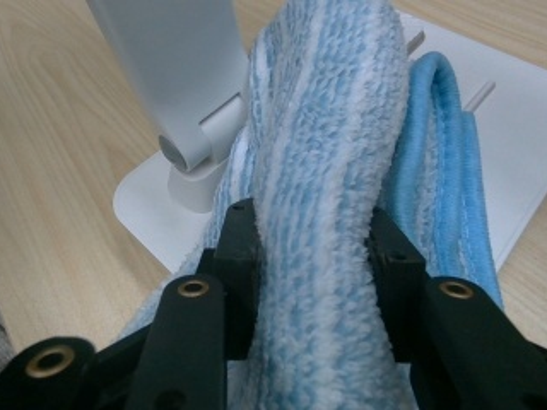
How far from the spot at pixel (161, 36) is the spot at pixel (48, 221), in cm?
10.4 cm.

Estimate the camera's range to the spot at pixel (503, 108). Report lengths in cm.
15.4 cm.

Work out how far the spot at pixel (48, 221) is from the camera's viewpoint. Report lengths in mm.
156 mm.

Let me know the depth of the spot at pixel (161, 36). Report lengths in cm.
9.5 cm.

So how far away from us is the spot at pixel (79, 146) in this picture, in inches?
7.1 in.

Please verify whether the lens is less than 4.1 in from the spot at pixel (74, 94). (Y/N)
N.

